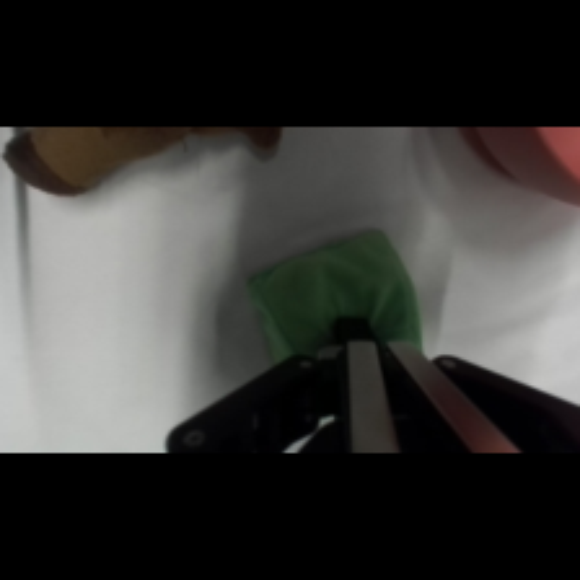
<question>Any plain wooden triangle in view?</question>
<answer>Nope.</answer>
